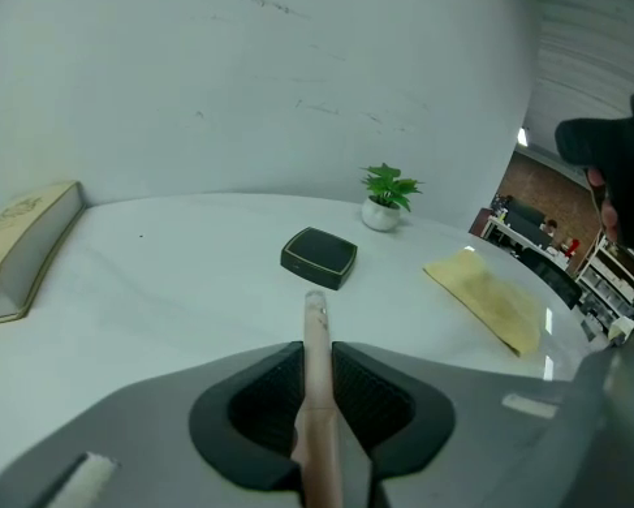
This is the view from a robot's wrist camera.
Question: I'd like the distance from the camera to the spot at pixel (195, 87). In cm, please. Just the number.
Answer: 19.9

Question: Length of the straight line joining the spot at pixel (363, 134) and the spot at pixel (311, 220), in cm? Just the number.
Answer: 25.9

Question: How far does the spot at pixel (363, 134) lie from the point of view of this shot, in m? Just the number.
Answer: 0.385

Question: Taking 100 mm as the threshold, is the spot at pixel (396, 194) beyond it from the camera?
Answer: Yes

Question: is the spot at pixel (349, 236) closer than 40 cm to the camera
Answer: Yes

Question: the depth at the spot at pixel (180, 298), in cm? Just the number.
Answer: 13.5

